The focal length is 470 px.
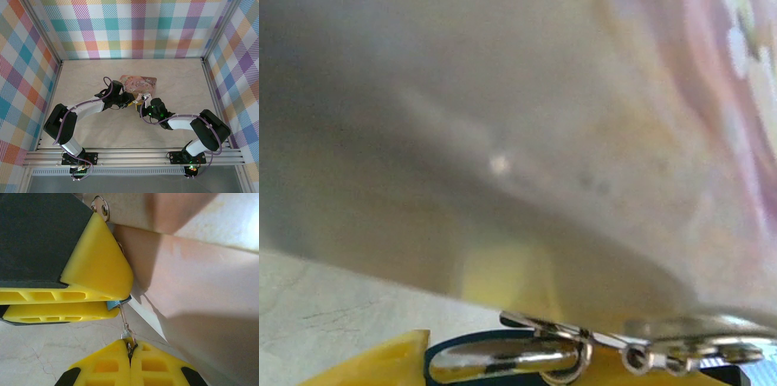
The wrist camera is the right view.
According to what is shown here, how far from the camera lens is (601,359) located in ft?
0.253

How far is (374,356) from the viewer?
0.078 m

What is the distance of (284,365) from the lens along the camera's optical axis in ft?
0.567

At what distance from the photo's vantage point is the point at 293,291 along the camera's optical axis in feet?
0.551

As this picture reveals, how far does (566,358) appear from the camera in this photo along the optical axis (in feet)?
0.249

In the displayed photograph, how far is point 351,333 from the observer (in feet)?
0.641

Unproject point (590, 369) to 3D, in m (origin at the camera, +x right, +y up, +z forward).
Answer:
(0.012, -0.028, 0.075)

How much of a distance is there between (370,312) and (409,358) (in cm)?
13.3

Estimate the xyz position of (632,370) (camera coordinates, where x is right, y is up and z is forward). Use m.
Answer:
(0.018, -0.028, 0.074)

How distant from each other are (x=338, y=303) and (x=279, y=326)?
0.024 metres

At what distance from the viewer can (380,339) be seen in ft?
0.685

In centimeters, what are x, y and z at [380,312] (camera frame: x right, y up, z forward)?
(-6.1, -5.3, 20.4)

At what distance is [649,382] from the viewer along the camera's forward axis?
0.072m

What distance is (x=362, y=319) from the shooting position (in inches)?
7.77
